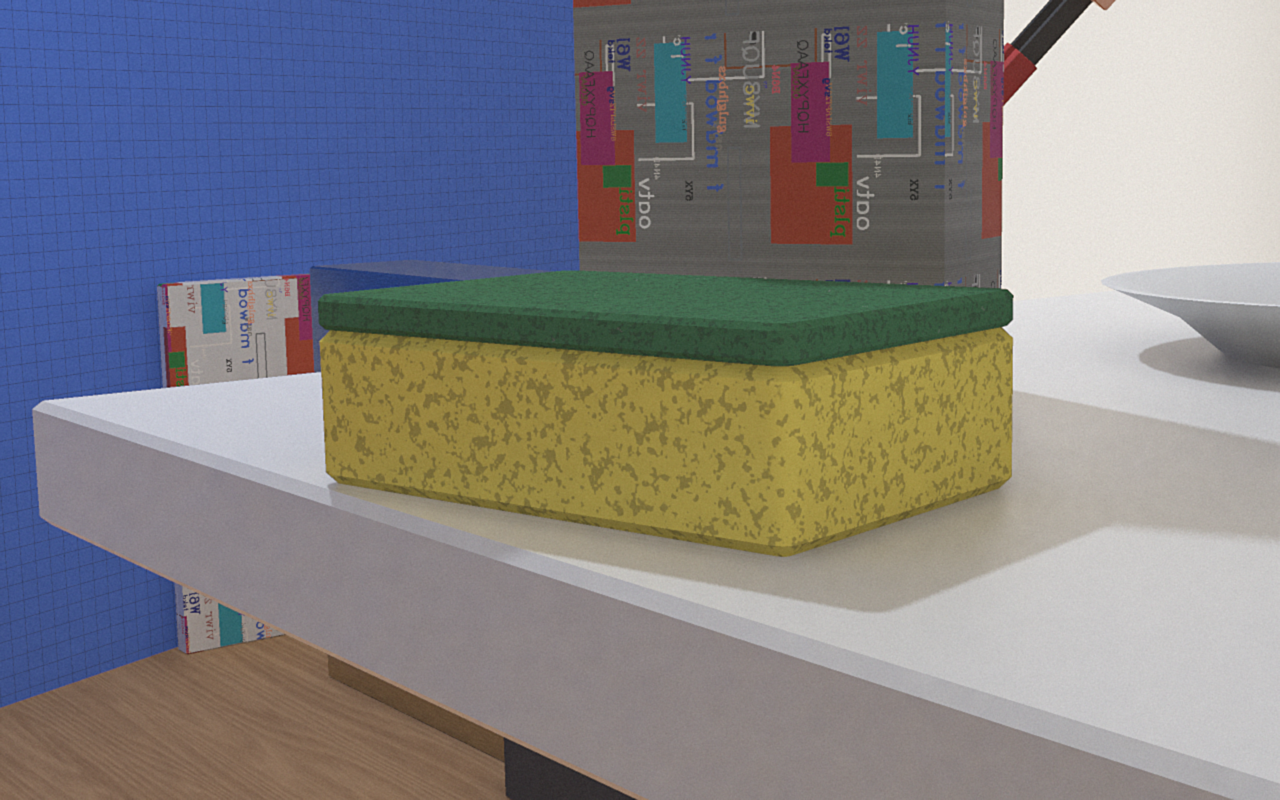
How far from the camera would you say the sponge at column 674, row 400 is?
Approx. 25.4 cm
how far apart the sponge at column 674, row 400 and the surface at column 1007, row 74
Approx. 85.2 cm
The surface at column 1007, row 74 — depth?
Approx. 105.6 cm
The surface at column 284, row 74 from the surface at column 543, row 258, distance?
Approx. 103.9 cm
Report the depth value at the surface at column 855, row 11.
Approx. 37.5 cm
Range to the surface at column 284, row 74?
Approx. 367.6 cm
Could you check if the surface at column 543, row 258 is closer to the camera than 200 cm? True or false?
False
